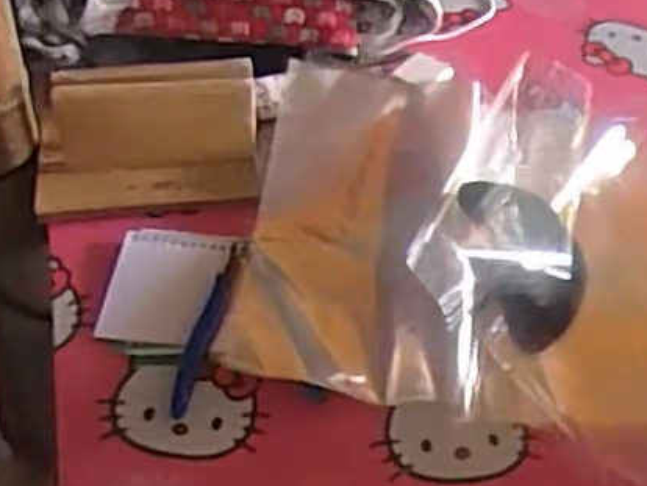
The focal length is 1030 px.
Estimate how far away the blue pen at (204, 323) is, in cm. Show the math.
Edge pixels: (237, 248), (171, 415)
Actual size across the view ≈ 10.8 cm
Apparent size = √((237 − 171)² + (415 − 248)²) = 180 px
Depth = focal length × actual size / apparent size = 1030 × 10.8 / 180 = 61.8 cm
